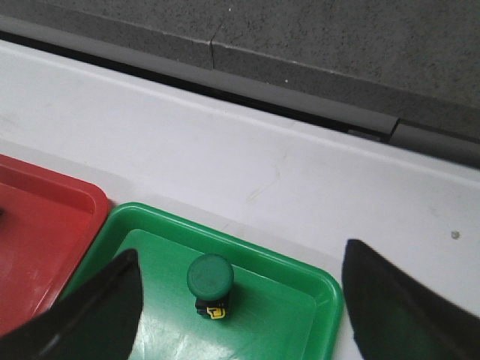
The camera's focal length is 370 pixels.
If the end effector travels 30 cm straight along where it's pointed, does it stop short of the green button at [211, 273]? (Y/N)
N.
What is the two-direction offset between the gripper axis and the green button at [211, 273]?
Left 2.6 cm, down 11.2 cm.
